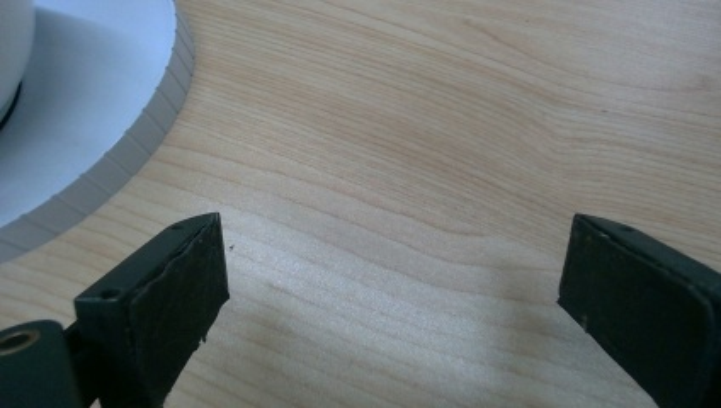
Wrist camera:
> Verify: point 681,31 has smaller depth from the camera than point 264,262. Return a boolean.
False
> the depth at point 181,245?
Approximately 0.07 metres.
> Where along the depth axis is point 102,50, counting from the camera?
Approximately 0.14 metres.
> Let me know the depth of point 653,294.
Approximately 0.06 metres.
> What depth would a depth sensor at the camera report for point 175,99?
Approximately 0.14 metres.
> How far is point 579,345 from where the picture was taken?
Approximately 0.10 metres.
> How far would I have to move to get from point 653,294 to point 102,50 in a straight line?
Approximately 0.19 metres.
